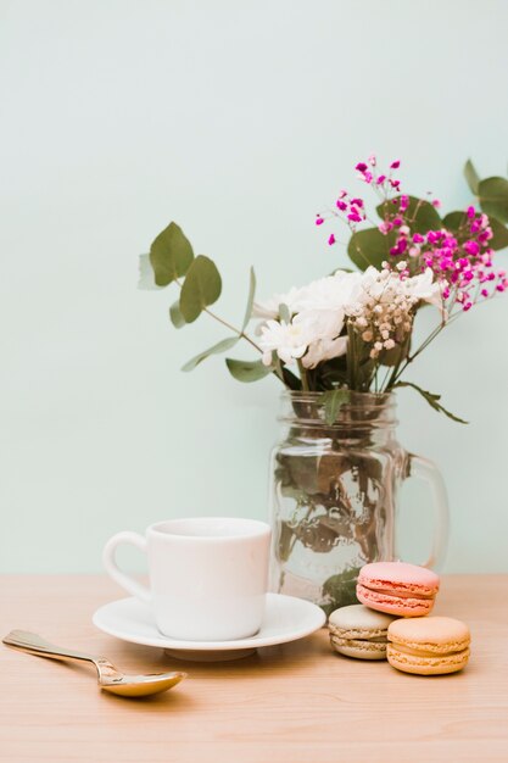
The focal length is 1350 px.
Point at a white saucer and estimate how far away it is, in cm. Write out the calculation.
Pixel: (271, 630)
Endpoints: (100, 628), (324, 621)
Size in the image = sqrt((324 - 100)^2 + (628 - 621)^2) = 224 px
Real size: about 12.4 cm
Distance from the camera = focal length * real size / size in the image = 1350 * 12.4 / 224 = 74.7 cm
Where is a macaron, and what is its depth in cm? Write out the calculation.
Pixel: (397, 588)
Endpoints: (357, 583), (436, 592)
Size in the image = sqrt((436 - 357)^2 + (592 - 583)^2) = 80 px
Real size: about 4.3 cm
Distance from the camera = focal length * real size / size in the image = 1350 * 4.3 / 80 = 72.6 cm
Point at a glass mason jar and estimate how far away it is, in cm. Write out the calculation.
Pixel: (341, 496)
Endpoints: (317, 603), (361, 394)
Size in the image = sqrt((361 - 317)^2 + (603 - 394)^2) = 214 px
Real size: about 12.8 cm
Distance from the camera = focal length * real size / size in the image = 1350 * 12.8 / 214 = 80.7 cm
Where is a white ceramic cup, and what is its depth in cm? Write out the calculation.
Pixel: (201, 575)
Endpoints: (102, 557), (267, 588)
Size in the image = sqrt((267 - 102)^2 + (588 - 557)^2) = 168 px
Real size: about 8.9 cm
Distance from the camera = focal length * real size / size in the image = 1350 * 8.9 / 168 = 71.5 cm
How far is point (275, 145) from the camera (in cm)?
97.7
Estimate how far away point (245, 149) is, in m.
0.975
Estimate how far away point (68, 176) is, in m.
0.966
